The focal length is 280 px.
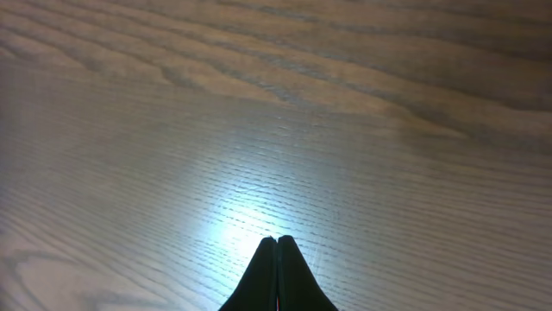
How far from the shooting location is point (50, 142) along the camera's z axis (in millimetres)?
259

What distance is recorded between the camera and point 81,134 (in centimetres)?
24.6

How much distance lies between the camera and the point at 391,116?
0.169m

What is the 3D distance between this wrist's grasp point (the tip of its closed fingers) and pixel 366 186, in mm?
102

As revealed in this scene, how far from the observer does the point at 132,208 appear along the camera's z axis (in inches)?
9.34

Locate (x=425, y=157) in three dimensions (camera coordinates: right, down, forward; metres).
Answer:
(0.090, 0.002, 0.165)

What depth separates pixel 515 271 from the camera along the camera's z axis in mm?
158

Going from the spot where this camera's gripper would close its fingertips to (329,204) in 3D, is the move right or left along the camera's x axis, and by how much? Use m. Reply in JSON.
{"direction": "right", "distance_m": 0.038}

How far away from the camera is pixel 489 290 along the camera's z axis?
0.533 feet

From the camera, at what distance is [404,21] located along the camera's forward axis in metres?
0.161

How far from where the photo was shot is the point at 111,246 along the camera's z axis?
0.249 m

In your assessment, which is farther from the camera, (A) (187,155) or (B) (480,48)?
(A) (187,155)

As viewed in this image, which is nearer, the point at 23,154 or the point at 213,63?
the point at 213,63

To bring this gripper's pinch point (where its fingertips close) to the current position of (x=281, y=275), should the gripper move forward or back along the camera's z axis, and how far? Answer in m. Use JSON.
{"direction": "back", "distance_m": 0.026}

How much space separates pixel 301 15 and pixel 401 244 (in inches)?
6.23

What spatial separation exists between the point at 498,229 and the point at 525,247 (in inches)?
0.62

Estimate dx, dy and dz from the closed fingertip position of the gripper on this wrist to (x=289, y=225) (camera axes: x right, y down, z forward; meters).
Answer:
(0.011, 0.015, 0.101)

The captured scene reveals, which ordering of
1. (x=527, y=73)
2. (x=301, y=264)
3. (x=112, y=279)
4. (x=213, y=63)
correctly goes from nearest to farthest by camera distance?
(x=301, y=264) → (x=527, y=73) → (x=213, y=63) → (x=112, y=279)

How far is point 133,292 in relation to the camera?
24.8 centimetres

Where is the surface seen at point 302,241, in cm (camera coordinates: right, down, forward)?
(2.0, 6.0, 19.4)

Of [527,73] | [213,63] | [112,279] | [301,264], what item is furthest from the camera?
[112,279]

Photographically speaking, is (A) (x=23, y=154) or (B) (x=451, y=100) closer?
(B) (x=451, y=100)

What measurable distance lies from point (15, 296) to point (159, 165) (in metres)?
0.247

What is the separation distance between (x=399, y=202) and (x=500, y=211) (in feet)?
0.173

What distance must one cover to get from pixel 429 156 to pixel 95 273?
0.297 metres

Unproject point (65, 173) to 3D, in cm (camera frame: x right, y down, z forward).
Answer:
(-19.4, 1.8, 25.8)

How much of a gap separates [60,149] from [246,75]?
0.195 m
